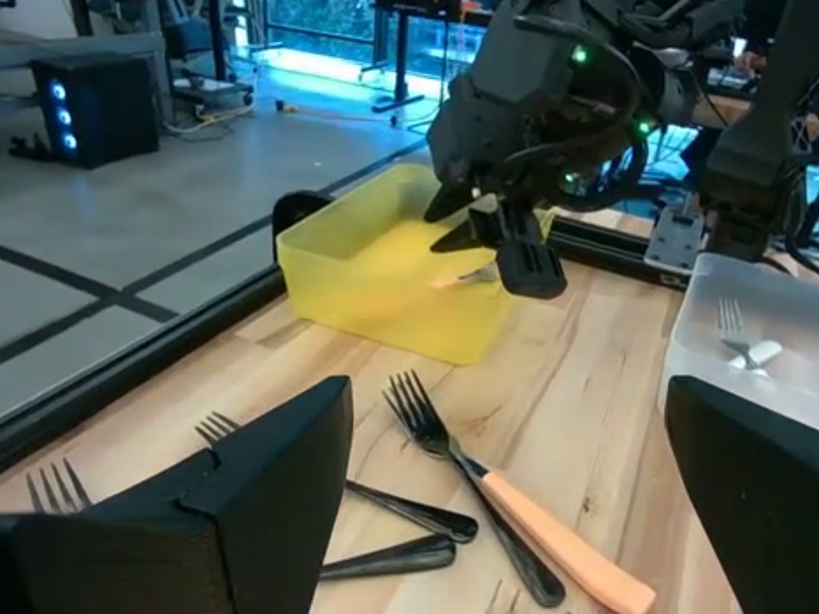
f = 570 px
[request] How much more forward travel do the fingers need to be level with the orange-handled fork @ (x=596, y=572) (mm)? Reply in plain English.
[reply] The along-axis distance from the fingertips to the orange-handled fork @ (x=596, y=572) works out to 127 mm.
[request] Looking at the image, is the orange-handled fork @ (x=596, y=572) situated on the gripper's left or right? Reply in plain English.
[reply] To reach the orange-handled fork @ (x=596, y=572), the hand has to go right.
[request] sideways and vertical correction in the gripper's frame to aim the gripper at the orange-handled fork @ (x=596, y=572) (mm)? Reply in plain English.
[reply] The in-plane displacement from the gripper axis to the orange-handled fork @ (x=596, y=572) amounts to 59 mm right and 171 mm down.
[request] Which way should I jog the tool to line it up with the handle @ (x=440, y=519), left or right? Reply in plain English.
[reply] The side of the gripper that the handle @ (x=440, y=519) is on is the left.
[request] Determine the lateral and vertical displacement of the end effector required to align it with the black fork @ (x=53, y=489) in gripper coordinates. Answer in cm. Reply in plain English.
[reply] The in-plane displacement from the gripper axis to the black fork @ (x=53, y=489) amounts to 23.1 cm left and 14.4 cm down.
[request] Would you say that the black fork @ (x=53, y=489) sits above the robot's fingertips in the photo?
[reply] No.
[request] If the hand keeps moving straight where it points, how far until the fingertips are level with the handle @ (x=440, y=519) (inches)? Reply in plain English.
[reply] The handle @ (x=440, y=519) lies ahead of the gripper tips, along the gripper axis, by 6.2 in.
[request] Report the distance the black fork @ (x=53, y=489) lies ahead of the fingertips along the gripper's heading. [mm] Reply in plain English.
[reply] Depth-wise, along the approach, the black fork @ (x=53, y=489) lies in front of the fingers by 155 mm.
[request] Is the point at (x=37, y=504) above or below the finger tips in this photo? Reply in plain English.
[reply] In the photo, the point at (x=37, y=504) is below the finger tips.
